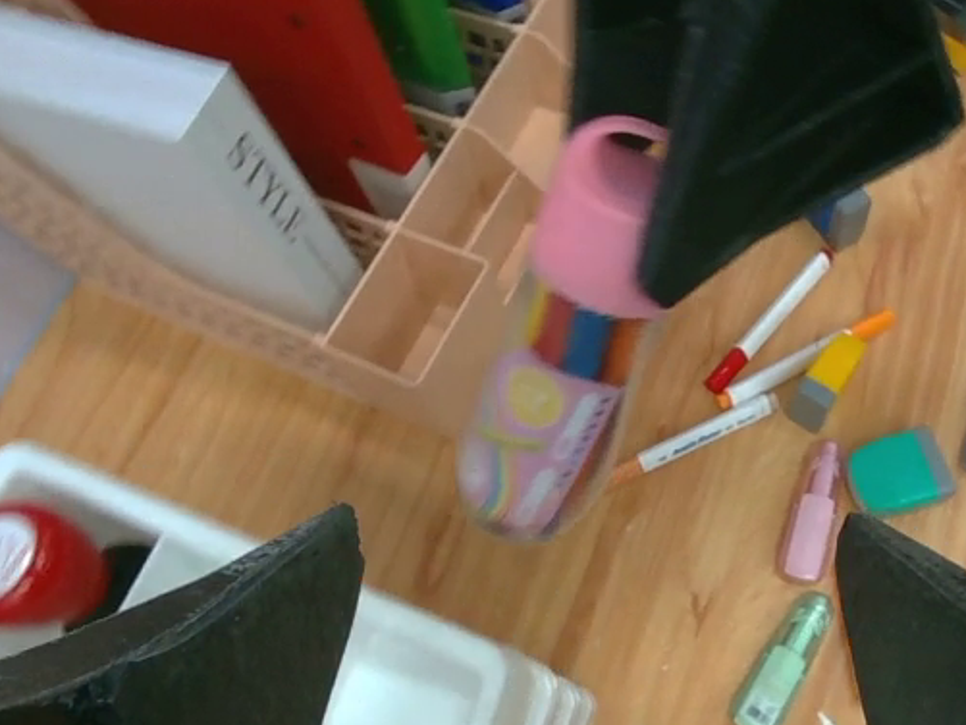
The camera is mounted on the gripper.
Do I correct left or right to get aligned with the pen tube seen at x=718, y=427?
right
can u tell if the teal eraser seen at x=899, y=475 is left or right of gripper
right
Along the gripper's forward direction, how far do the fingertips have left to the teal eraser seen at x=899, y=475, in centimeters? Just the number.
19.6
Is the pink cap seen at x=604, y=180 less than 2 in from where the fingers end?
No
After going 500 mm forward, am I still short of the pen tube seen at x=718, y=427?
No
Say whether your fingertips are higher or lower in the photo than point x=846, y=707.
Higher
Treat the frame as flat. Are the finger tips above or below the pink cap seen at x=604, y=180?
Below
